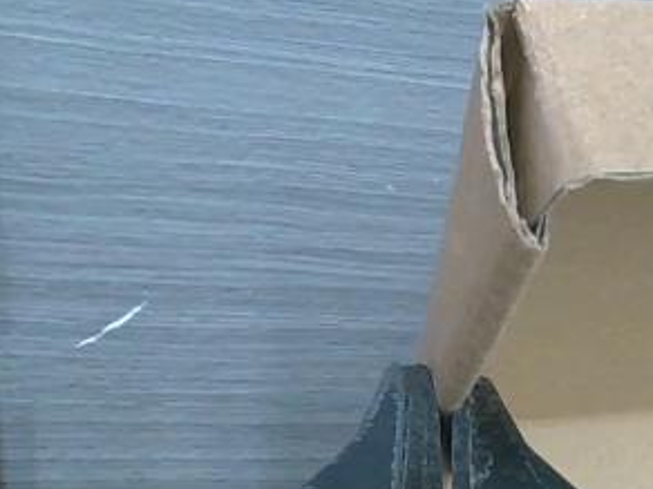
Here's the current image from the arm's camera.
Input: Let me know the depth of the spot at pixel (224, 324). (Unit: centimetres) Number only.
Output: 30.0
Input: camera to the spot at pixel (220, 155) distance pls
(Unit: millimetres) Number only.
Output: 333
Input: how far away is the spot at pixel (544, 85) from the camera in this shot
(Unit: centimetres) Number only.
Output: 10.4
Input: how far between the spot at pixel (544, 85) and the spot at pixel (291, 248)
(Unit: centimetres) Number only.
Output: 21.8
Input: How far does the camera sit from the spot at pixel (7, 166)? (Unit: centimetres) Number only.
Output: 31.8
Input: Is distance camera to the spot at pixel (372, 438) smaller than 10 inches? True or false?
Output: true
